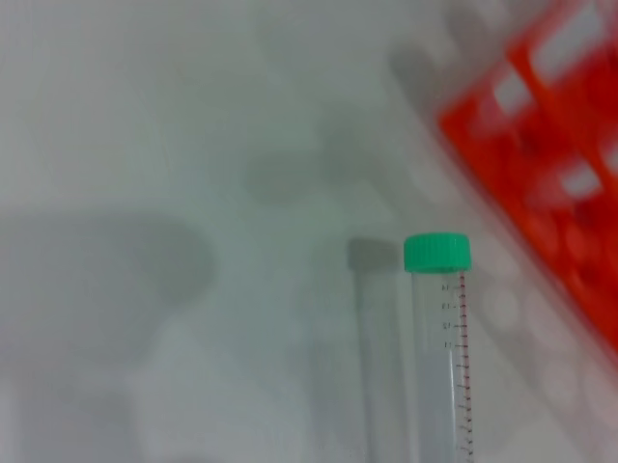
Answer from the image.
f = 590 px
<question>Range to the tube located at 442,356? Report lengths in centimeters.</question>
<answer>I'd say 19 centimeters.</answer>
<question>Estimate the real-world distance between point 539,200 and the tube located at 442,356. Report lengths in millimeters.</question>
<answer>About 73 millimeters, straight-line.</answer>
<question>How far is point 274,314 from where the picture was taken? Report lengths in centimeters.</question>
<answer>That's 20 centimeters.</answer>
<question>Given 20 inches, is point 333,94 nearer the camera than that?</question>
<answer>yes</answer>
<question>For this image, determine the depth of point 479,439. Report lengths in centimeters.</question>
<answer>Roughly 21 centimeters.</answer>
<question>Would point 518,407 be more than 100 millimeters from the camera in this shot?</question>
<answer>yes</answer>
